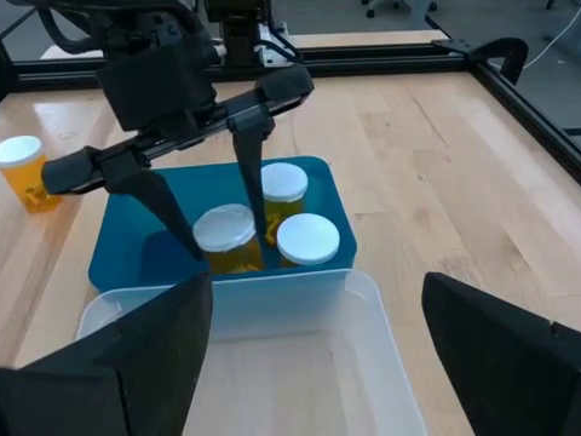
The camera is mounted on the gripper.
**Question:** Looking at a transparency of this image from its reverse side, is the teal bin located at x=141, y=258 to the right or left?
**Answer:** Right.

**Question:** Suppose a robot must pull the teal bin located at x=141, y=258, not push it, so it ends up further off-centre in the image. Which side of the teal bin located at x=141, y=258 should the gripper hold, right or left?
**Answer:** Left.

